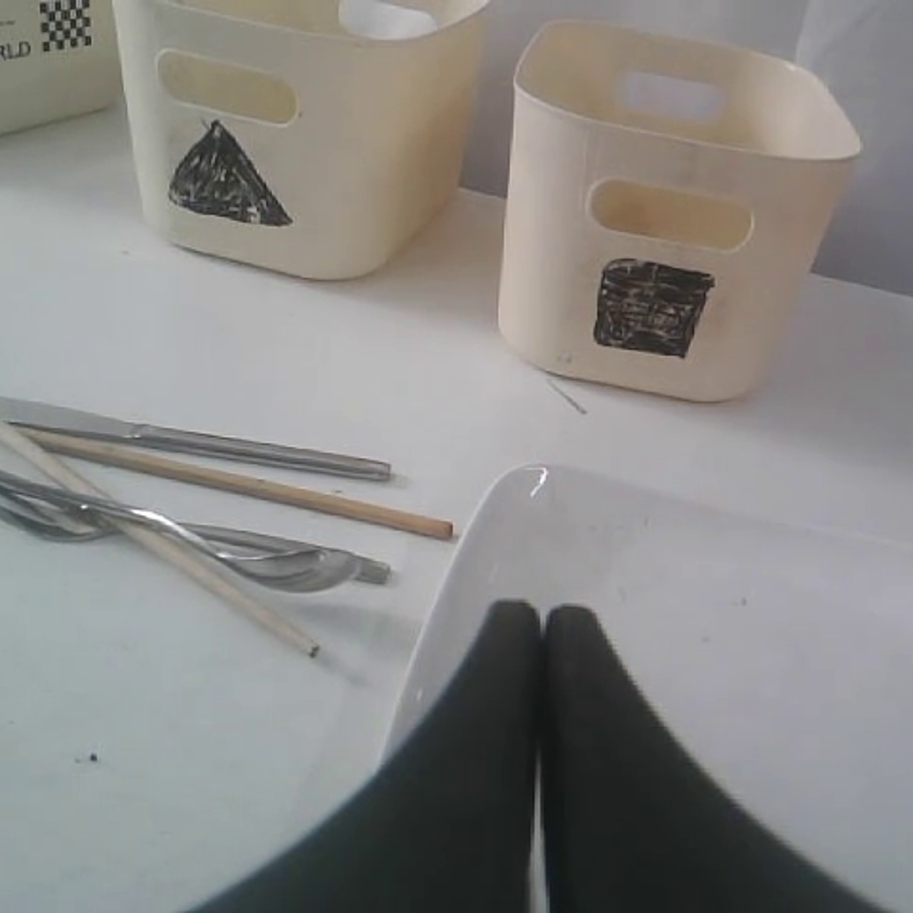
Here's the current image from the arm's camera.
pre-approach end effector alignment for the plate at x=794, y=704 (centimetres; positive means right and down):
[9.5, 14.9]
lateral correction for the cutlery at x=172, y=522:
left
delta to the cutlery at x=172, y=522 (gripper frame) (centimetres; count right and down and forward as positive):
[-14.6, 10.0, 24.0]
